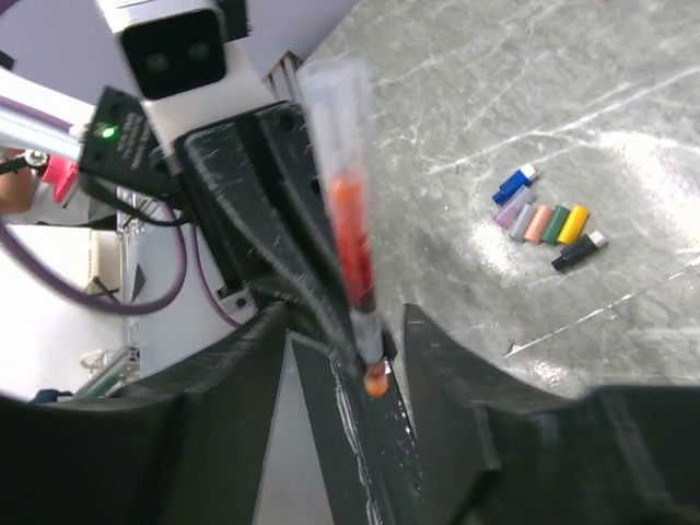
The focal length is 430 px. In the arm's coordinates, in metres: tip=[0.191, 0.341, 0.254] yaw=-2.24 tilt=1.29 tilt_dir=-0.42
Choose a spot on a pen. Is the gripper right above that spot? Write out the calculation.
Pen: pixel (352, 252)
Going straight down, the gripper lands at: (359, 317)
Offset right in the image ≈ 0.020 m
Offset up in the image ≈ 0.013 m
Image right, in the arm's axes = (cos(yaw), sin(yaw)) = (cos(-2.24), sin(-2.24)) = (-0.620, -0.784)
Image up, in the arm's axes = (-sin(yaw), cos(yaw)) = (0.784, -0.620)
Move = offset right * image right + offset up * image up = 0.020 * (-0.620, -0.784) + 0.013 * (0.784, -0.620) = (-0.002, -0.024) m
New position = tip + move = (0.191, 0.341) + (-0.002, -0.024) = (0.189, 0.317) m
Distance to move = sqrt((-0.002)^2 + (-0.024)^2) = 0.024 m
Lined up (within 0.02 m)? 0.024 >= 0.02, so no
